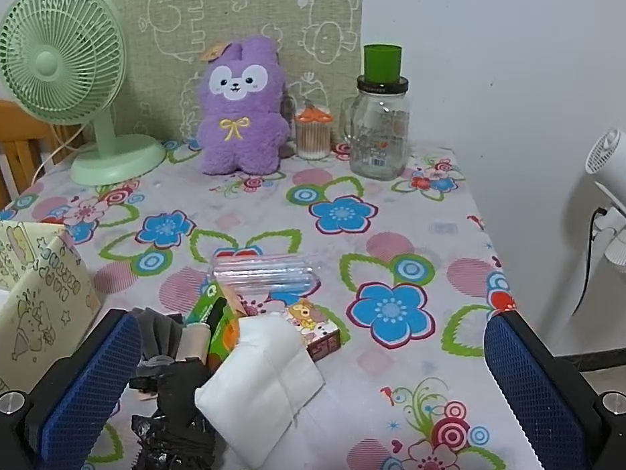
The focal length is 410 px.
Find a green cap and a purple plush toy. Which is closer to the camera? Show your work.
Green cap: at (381, 58), depth ≈ 51.4 cm
Purple plush toy: at (242, 131), depth ≈ 58.2 cm
Compare the depths: 51.4 < 58.2
Answer: green cap
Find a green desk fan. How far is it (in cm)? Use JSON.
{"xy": [60, 49], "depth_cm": 44.5}
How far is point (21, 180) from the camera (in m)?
0.793
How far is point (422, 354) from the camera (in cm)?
31.6
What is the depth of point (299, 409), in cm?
26.7
